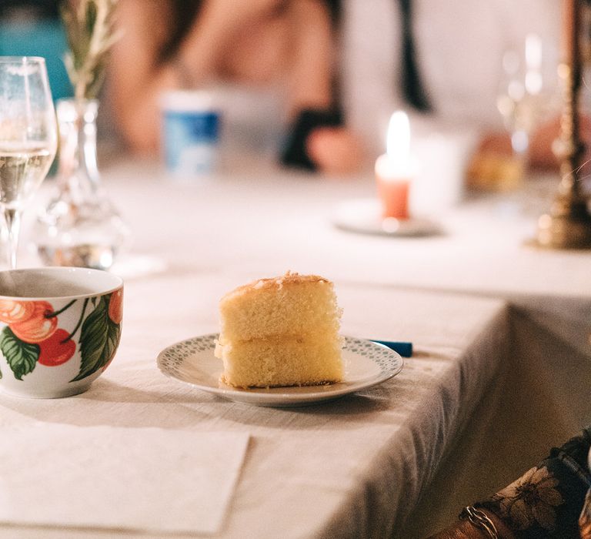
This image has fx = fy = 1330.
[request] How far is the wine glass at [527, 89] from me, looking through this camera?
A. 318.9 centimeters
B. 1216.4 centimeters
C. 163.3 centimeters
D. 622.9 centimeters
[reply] C
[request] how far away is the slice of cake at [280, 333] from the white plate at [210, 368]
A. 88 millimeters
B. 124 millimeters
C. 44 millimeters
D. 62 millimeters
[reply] D
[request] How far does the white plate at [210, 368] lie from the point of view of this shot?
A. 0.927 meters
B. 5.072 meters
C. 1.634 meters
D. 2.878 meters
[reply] A
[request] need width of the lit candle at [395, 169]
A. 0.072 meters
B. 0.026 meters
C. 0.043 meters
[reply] C
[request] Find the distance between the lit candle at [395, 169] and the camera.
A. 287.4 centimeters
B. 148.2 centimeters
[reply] B
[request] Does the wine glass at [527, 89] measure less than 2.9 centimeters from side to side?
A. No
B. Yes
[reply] A
